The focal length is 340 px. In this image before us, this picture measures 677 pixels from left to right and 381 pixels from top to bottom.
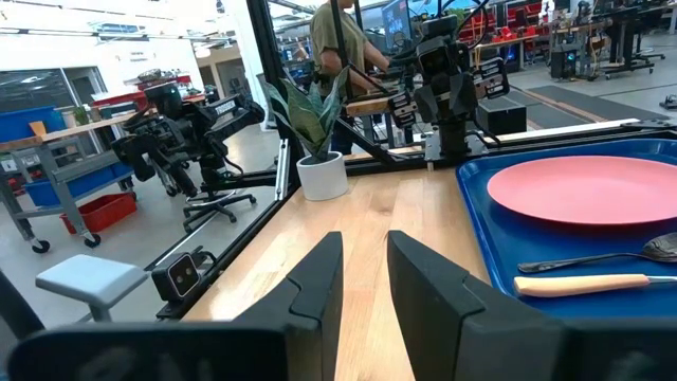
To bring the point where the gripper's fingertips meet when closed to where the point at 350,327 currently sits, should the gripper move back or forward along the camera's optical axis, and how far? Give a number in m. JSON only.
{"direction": "forward", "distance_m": 0.225}

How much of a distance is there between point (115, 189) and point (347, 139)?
4172mm

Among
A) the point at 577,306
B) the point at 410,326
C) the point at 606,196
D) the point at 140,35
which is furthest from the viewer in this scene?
the point at 140,35

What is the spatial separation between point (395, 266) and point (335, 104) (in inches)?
23.06

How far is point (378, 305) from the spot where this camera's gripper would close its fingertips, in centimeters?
26.8

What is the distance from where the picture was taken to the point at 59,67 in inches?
176.00

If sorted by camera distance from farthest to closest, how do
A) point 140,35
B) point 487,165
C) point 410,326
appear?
point 140,35 → point 487,165 → point 410,326

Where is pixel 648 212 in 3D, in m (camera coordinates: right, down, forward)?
(0.354, 0.024, 0.386)

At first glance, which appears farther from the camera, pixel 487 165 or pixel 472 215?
pixel 487 165

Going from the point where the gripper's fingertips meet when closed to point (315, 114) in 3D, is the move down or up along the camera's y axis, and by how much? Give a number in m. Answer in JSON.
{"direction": "up", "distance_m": 0.162}

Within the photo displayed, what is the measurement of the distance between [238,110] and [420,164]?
0.52 meters

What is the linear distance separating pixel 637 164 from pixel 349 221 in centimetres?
43.5

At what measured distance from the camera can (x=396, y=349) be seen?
296mm

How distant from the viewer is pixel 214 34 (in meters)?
5.22

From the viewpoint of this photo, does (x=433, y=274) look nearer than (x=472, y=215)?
Yes

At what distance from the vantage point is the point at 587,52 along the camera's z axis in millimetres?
4837

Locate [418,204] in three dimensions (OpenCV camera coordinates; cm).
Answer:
(13.4, 2.2, 57.1)

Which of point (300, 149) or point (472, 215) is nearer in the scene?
point (472, 215)

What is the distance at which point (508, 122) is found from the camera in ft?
7.67

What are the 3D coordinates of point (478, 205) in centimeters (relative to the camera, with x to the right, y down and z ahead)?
(21.3, 2.2, 51.8)

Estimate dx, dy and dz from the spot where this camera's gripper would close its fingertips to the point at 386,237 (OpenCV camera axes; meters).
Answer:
(0.058, 0.047, 0.379)

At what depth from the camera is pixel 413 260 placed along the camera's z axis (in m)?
0.09

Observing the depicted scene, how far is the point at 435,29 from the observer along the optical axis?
0.56m

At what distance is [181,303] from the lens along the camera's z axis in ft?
1.37

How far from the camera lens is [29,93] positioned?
4.19 metres

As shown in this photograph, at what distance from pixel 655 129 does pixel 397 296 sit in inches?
31.47

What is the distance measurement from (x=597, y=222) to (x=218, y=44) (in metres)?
5.78
